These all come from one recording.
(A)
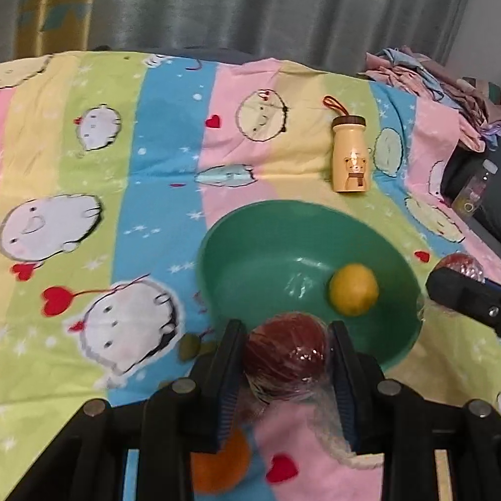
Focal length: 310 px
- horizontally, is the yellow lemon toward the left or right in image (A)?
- right
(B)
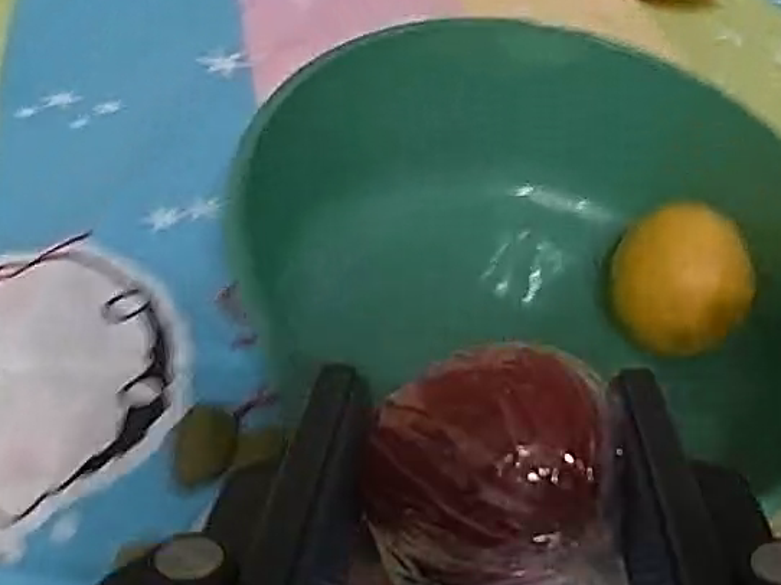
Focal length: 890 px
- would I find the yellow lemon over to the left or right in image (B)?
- right
